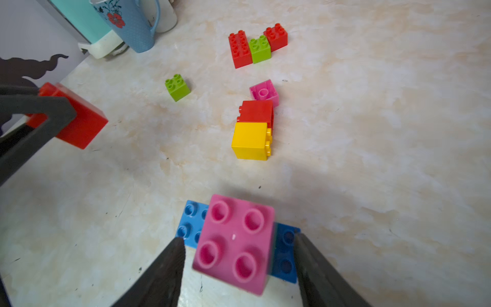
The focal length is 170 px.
- In a camera frame with z pointing forward, is the z-offset from the pink brick at (234,244) to the green brick at (178,88) negative or positive? Return JSON.
- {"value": "positive"}
- Using a camera frame where z increases straight out from the lens, is the z value of the green brick at (178,88) smaller than that of the yellow brick at (251,141)? Return JSON.
- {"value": "no"}
- Would the lens need a longer focus distance for the pink brick at (234,244) than for the yellow brick at (251,141)? Return JSON.
- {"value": "no"}
